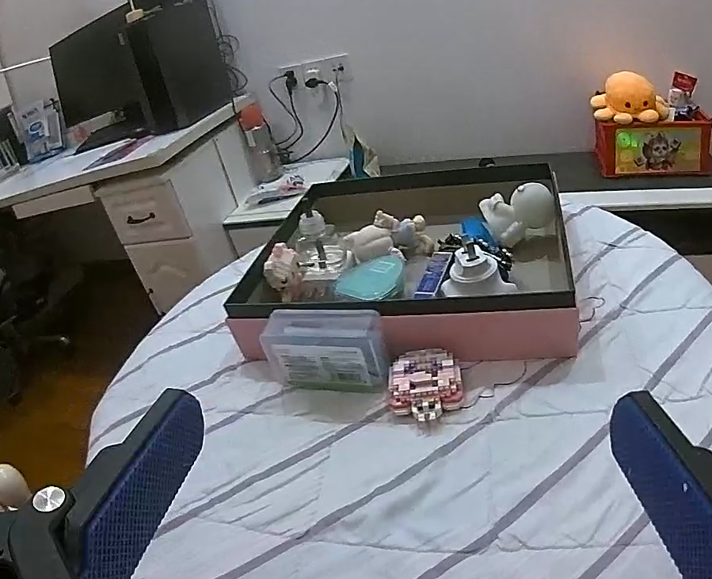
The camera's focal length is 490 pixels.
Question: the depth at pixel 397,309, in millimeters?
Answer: Approx. 347 mm

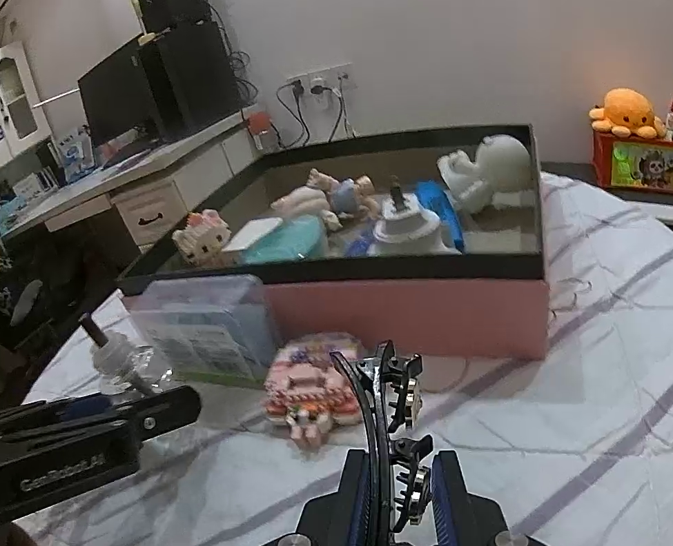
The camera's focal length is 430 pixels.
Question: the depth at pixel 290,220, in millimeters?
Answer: Approx. 338 mm

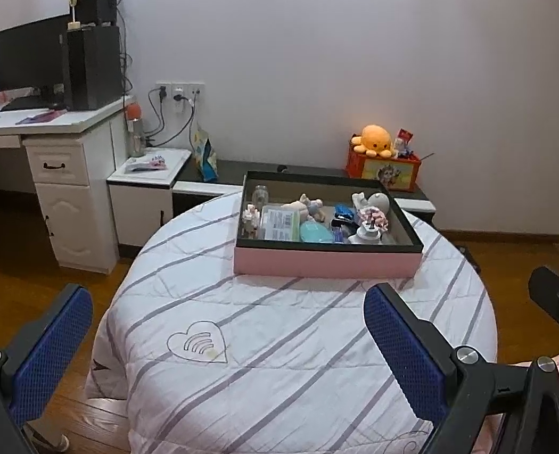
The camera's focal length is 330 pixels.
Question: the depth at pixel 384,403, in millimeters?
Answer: Approx. 298 mm

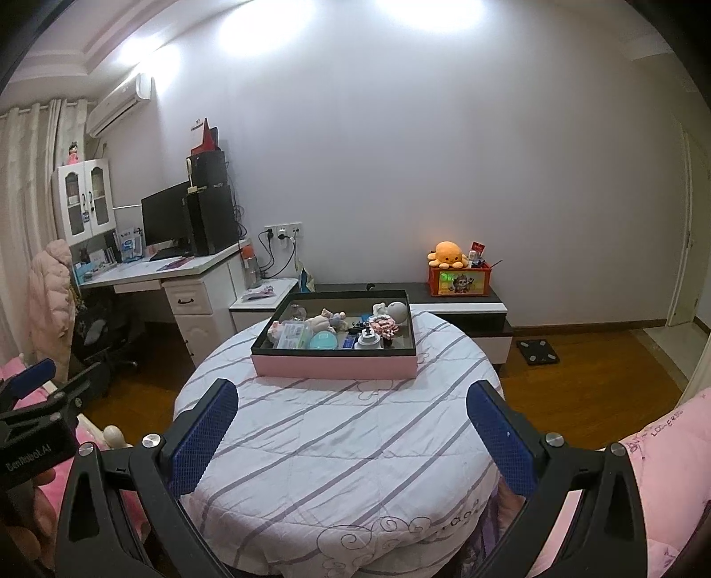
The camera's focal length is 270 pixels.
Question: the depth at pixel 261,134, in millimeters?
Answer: Approx. 1315 mm

